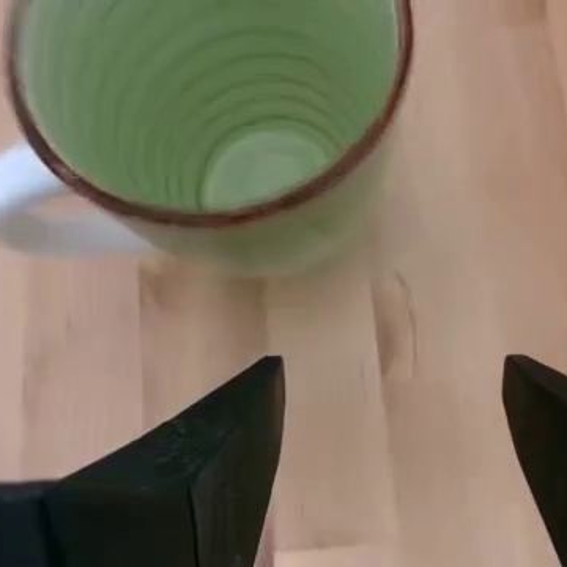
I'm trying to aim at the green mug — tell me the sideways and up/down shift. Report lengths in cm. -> 6.3 cm left and 5.1 cm up.
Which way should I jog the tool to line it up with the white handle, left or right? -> Left.
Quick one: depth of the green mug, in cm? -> 18.4 cm.
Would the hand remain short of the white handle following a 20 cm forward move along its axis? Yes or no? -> No.
